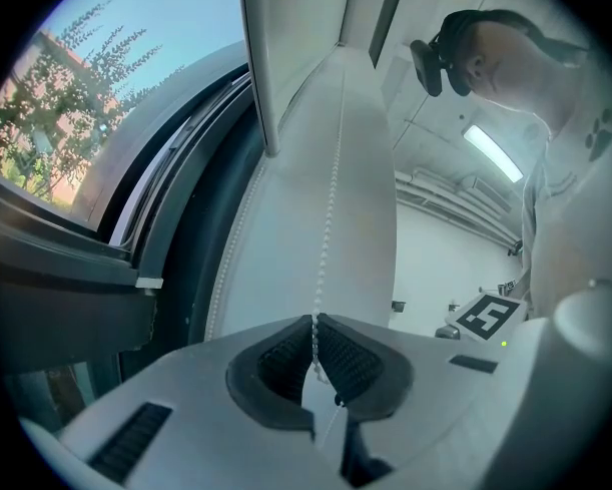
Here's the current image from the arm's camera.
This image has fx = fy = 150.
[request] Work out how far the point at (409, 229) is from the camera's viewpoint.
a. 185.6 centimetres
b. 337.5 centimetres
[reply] a. 185.6 centimetres
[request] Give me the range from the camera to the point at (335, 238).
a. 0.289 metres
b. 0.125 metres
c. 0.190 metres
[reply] c. 0.190 metres
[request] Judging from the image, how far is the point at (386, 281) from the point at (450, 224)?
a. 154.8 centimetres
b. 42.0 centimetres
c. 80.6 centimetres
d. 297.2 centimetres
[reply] d. 297.2 centimetres
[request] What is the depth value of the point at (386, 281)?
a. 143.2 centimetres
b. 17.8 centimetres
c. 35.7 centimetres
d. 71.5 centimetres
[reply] b. 17.8 centimetres
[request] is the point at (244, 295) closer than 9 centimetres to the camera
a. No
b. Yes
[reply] a. No
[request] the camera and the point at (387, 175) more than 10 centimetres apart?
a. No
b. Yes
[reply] b. Yes
